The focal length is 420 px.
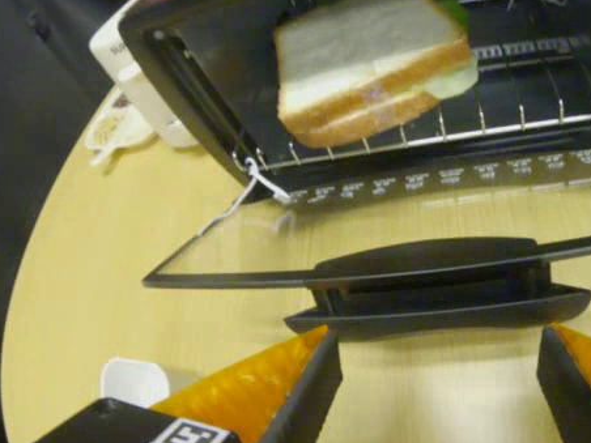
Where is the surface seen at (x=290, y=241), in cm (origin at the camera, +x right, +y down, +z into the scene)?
(-0.4, 1.6, 30.0)

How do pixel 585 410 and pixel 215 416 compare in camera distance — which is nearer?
pixel 585 410

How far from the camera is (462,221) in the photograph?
0.25 metres

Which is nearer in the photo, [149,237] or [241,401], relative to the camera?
[241,401]

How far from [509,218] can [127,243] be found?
0.33 m

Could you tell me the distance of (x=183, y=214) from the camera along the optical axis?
36.9 cm

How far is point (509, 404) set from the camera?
179mm

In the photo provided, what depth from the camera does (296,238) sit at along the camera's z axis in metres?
0.30

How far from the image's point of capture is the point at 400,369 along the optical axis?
8.53 inches

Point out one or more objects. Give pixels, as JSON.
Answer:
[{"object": "wire rack", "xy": [511, 113]}]

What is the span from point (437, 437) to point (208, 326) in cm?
16.9

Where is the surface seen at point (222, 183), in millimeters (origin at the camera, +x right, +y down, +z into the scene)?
(-66, -36, 372)

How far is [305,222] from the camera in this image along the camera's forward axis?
305 millimetres

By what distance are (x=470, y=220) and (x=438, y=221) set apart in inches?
0.81

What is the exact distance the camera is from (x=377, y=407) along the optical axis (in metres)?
0.21

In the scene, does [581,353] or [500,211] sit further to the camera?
[500,211]

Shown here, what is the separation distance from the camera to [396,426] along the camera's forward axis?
197mm

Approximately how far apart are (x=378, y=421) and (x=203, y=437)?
14.9cm
